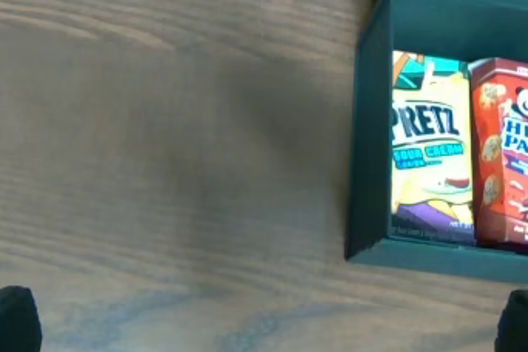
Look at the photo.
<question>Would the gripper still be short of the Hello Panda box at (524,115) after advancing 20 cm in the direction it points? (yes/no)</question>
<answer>Yes</answer>
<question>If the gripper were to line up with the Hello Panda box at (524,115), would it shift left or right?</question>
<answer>right</answer>
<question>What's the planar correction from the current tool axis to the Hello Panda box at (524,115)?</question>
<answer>Right 18.5 cm and down 7.0 cm</answer>
